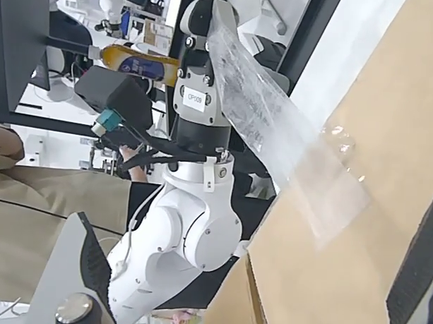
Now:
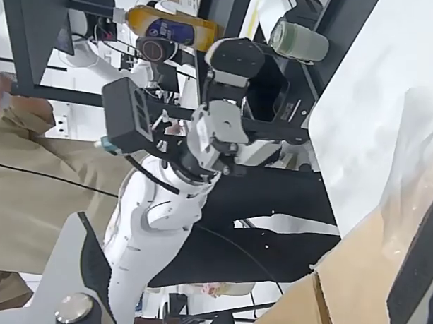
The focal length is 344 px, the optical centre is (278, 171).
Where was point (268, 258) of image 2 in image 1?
hidden
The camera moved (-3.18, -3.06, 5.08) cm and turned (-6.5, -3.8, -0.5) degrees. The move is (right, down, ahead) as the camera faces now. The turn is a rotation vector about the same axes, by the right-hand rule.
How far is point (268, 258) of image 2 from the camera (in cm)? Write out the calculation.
Match in image 1: hidden, so can't triangulate
Estimated depth ≈ 86.5 cm
